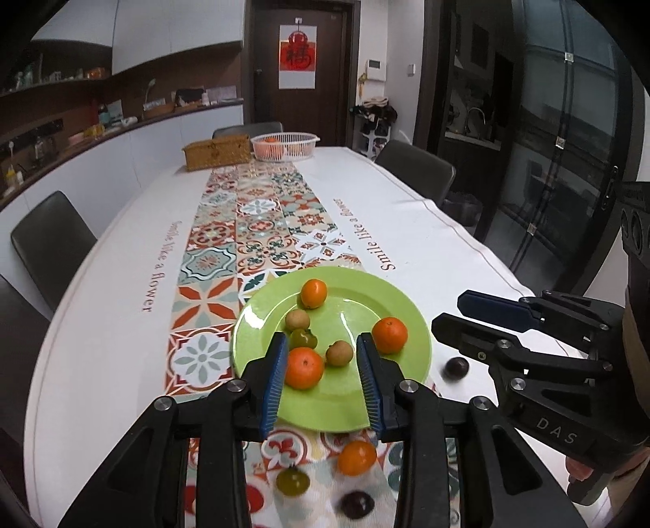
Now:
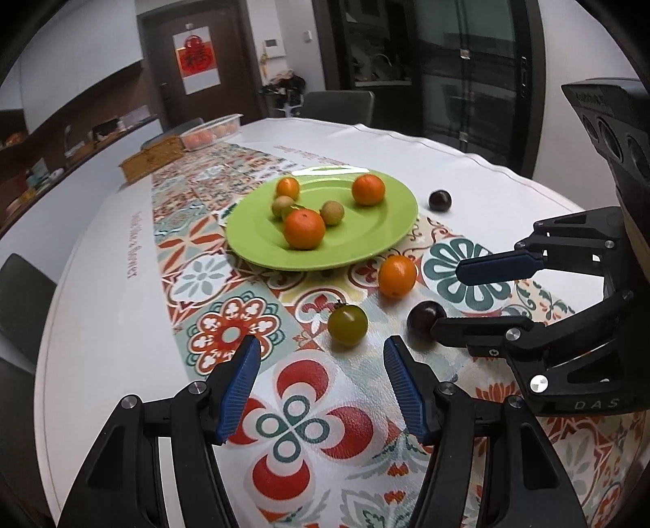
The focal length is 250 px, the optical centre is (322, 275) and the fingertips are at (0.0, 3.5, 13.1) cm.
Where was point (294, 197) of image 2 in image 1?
[317, 306]
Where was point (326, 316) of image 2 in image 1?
[285, 458]
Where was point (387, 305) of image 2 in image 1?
[338, 471]
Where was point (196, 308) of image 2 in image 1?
[188, 391]
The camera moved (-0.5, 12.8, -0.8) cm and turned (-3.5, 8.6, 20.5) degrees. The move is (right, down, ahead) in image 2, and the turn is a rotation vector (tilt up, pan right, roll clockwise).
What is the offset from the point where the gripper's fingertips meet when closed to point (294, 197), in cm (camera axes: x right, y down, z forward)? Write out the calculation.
Match in image 1: (317, 306)
Lens distortion: small
Corrected for the turn = (317, 306) rotated by (3.5, -8.6, -20.5) degrees = (289, 298)
Shift in y = 298 - 197 = 101 px
Pixels from centre = 298 - 275 = 23 px
Depth = (focal length · move down - pixels from centre · move ahead) / shift = (250 · 12.8 - 23 · (-0.8)) / 101 = (3200 - (-18.4)) / 101 = 3218.4 / 101 = 31.9 cm
Right of the camera ≈ -3.6 cm
Down from the camera ≈ -10.4 cm
Offset = (right, down, depth) - fingertips = (-3.6, -10.4, 31.9) - (0.0, 3.5, 13.1) = (-3.6, -13.9, 18.8) cm
Between the fingers? no
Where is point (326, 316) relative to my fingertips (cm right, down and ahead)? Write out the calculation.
Match in image 1: (285, 458)
Lens distortion: too large to triangulate
Estimated depth ≈ 19.2 cm
Right of the camera = (x - centre x) · depth / focal length = (326 - 322) · 19.2 / 250 = 0.3 cm
Down from the camera = (y - centre y) · depth / focal length = (316 - 275) · 19.2 / 250 = 3.1 cm
Offset = (right, down, depth) - fingertips = (0.3, 3.1, 19.2) - (0.0, 3.5, 13.1) = (0.3, -0.4, 6.1) cm
Between the fingers? no
